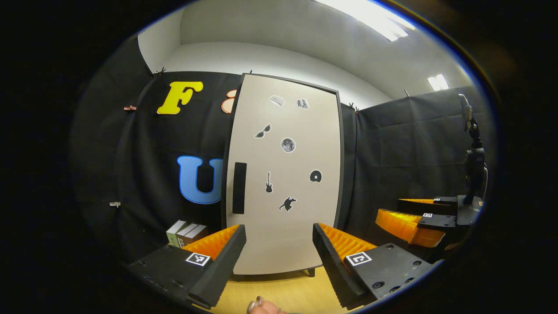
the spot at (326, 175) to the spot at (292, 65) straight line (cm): 160.4
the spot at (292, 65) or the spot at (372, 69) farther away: spot at (372, 69)
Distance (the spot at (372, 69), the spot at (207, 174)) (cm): 309.7
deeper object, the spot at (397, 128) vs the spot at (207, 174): spot at (397, 128)
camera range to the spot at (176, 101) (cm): 71.0
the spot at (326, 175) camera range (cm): 43.5
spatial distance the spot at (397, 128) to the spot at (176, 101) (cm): 175.2
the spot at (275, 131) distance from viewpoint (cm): 41.9
